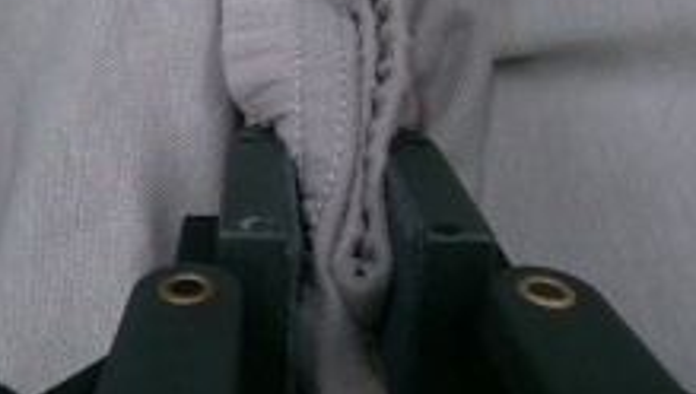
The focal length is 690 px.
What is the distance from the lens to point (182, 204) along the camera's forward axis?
99 mm

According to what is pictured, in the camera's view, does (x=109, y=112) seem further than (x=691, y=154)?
No

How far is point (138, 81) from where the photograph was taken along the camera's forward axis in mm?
100

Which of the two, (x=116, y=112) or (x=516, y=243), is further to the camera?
(x=516, y=243)

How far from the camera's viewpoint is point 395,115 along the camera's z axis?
9.4 centimetres

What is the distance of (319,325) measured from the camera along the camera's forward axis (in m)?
0.088

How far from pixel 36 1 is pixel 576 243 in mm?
103

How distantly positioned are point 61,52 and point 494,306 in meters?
0.077

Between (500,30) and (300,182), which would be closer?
(300,182)

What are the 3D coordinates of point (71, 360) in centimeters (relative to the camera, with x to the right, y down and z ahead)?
(-3.8, 2.2, 9.3)

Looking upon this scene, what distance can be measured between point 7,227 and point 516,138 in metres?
0.090

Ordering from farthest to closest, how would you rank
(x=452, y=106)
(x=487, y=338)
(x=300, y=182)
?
(x=452, y=106)
(x=300, y=182)
(x=487, y=338)

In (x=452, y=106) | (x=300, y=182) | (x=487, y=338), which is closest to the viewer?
(x=487, y=338)

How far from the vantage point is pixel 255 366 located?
77 millimetres

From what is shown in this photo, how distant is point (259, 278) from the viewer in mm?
75

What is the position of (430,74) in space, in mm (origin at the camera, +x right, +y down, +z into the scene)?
(14, -21, 119)

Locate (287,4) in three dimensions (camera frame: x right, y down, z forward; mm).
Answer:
(-9, -29, 102)

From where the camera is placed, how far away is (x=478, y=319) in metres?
0.074

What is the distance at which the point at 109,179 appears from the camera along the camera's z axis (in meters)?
0.094

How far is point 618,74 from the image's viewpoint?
13.6cm

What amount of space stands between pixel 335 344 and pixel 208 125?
0.123 ft

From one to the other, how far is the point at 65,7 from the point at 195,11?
0.024 metres

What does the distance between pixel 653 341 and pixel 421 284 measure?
0.196ft
